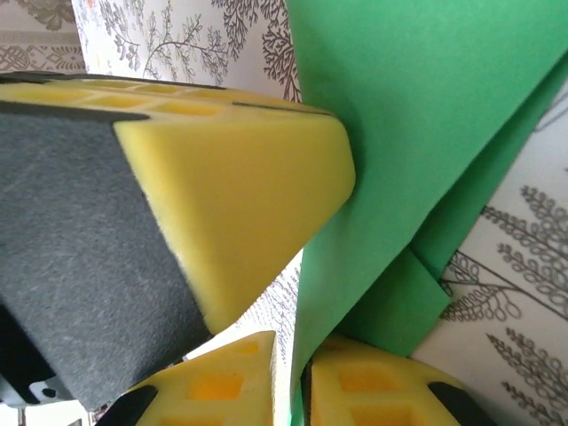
1. Should the hand be moved left or right to match up with the green paper at (422, 79)? Tell me briefly.
Right for the green paper at (422, 79).
2. how much up/down does the arm need to go, in the gripper's own frame, to face the green paper at (422, 79) straight on
(Unit: inches) Round it. Tell me briefly.
I'd say 3 in up.
